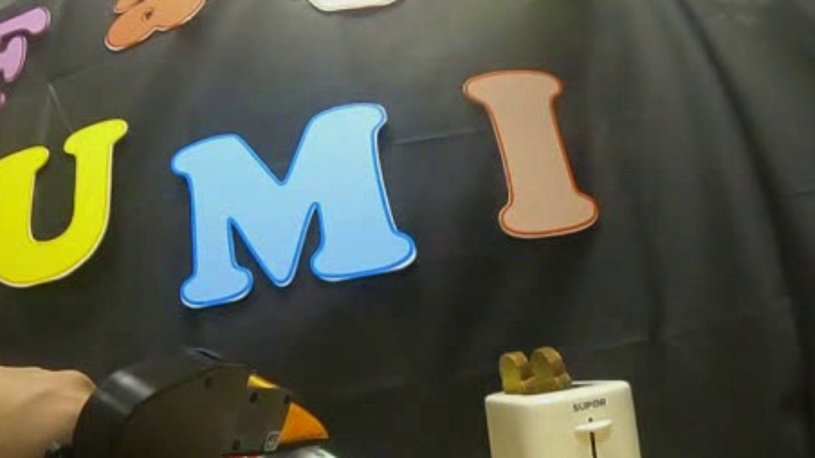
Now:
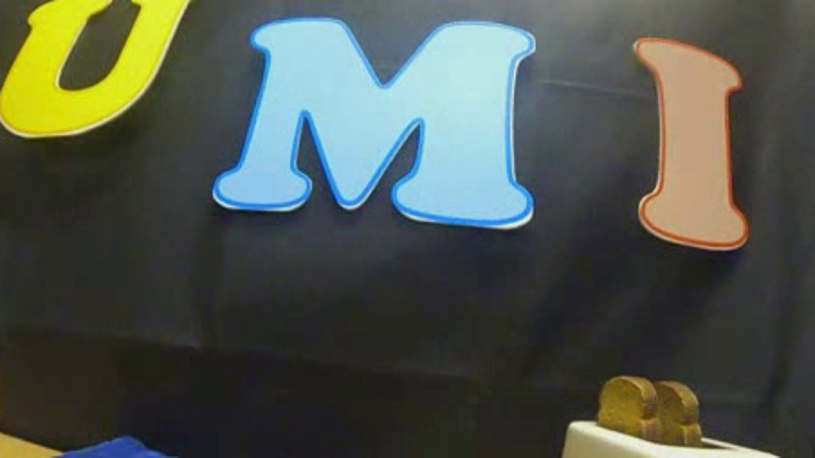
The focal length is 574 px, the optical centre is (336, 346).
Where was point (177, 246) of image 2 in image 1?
[166, 345]
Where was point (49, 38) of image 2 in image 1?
[9, 197]
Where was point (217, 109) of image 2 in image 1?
[163, 230]
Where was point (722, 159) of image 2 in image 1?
[558, 157]
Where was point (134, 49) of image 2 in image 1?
[83, 196]
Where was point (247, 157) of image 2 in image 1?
[199, 265]
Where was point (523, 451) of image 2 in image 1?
[465, 427]
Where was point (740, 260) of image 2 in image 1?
[597, 232]
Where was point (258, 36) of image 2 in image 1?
[177, 163]
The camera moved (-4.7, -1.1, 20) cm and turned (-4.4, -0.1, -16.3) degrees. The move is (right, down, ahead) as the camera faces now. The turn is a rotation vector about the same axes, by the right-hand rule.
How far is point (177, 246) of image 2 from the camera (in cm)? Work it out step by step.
In image 1: (166, 345)
Lens distortion: too large to triangulate
Estimated depth ≈ 63.0 cm
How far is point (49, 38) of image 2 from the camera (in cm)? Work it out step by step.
In image 1: (9, 197)
Lens distortion: too large to triangulate
Estimated depth ≈ 67.3 cm
